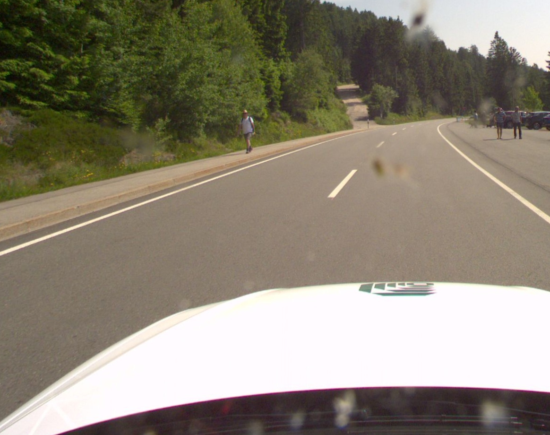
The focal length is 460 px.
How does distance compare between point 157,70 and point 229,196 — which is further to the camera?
point 157,70

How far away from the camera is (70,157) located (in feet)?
47.9

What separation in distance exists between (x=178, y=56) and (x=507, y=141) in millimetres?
15230

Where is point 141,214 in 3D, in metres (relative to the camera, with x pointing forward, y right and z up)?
(8.16, -1.99, 0.12)

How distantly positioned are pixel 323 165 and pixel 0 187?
23.6 ft

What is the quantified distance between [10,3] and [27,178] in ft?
19.4

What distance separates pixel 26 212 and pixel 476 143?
17560 mm

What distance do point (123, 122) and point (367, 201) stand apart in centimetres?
1197

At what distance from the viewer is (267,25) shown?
3697cm

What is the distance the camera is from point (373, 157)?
15352mm

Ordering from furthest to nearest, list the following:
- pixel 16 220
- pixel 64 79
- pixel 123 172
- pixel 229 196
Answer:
1. pixel 64 79
2. pixel 123 172
3. pixel 229 196
4. pixel 16 220

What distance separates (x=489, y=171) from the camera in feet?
34.7

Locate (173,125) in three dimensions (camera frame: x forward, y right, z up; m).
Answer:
(19.88, -3.96, 3.77)

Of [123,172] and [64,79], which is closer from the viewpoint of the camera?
[123,172]

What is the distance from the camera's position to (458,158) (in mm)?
14055

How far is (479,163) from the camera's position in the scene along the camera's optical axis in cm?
1229

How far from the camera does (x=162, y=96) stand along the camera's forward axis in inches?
926

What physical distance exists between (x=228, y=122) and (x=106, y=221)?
16.7 metres

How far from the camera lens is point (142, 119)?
19.6 metres

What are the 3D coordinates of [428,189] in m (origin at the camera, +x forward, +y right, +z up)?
(8.52, 2.92, 0.45)

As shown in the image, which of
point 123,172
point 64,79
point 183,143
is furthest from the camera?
point 183,143

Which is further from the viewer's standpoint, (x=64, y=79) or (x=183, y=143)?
(x=183, y=143)

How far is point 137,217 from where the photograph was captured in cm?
810
